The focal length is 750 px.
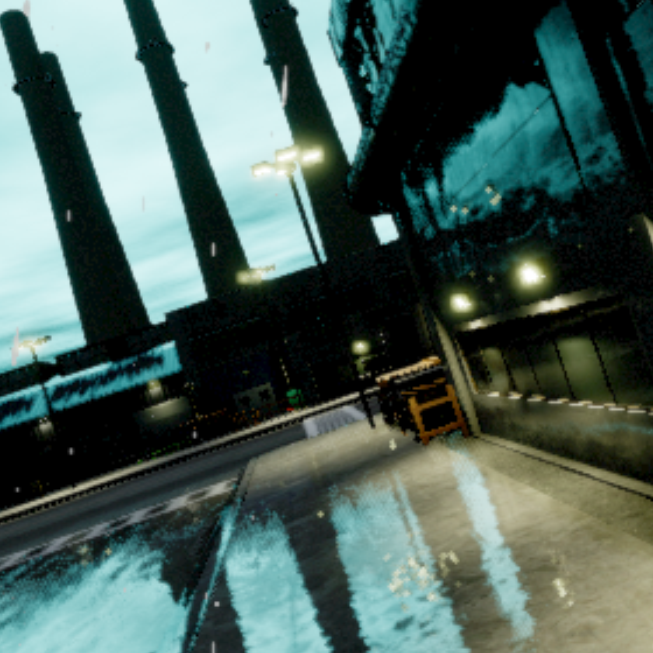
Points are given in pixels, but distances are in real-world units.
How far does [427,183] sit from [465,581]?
30.6ft

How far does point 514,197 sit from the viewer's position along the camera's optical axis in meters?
11.0

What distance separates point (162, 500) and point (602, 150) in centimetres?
2391

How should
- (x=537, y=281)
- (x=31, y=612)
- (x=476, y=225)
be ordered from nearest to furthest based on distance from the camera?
(x=537, y=281) → (x=476, y=225) → (x=31, y=612)

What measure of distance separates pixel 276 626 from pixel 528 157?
6.79 m

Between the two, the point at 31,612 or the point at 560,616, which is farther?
the point at 31,612

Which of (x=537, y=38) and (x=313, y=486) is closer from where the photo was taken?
(x=537, y=38)

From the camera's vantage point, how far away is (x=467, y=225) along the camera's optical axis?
45.0 feet

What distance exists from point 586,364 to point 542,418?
263cm

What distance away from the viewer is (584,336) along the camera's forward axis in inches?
412

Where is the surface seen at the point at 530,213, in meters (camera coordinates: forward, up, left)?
(10.57, 1.65, -2.94)

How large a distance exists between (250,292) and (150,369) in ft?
35.2

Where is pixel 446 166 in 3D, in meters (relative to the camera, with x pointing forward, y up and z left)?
(13.82, 3.02, -2.27)

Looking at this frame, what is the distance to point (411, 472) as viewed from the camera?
15.6 metres

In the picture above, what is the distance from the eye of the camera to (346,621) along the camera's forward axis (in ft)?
27.1

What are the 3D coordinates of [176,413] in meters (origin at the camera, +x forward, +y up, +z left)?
(64.84, -7.35, 12.80)

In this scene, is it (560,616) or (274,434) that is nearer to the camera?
(560,616)

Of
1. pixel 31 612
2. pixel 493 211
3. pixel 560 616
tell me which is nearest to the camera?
pixel 560 616

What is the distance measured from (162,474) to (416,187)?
2793cm

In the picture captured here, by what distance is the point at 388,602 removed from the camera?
27.5 feet

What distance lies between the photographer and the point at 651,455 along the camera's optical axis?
30.5 feet

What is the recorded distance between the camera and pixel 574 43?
741 cm

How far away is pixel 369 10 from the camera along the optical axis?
15345 mm
